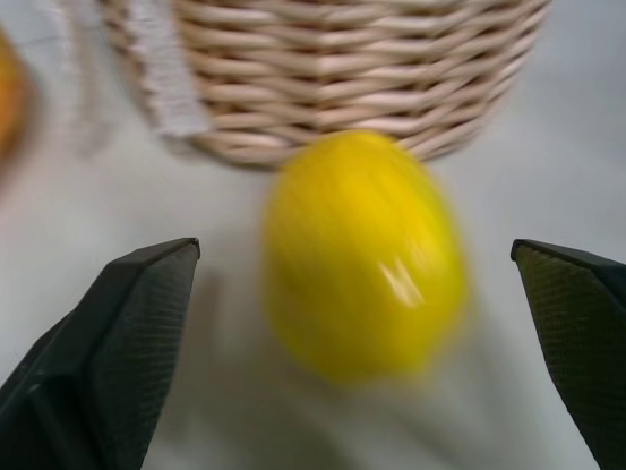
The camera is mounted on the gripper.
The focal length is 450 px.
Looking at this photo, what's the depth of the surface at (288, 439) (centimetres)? 10.8 centimetres
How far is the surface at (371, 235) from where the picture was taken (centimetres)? 9.3 centimetres
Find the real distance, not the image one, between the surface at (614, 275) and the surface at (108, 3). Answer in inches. 6.9 inches
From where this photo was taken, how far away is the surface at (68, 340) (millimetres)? 62 millimetres
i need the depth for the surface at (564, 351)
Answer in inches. 3.3 inches
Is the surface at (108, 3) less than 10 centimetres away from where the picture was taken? nope
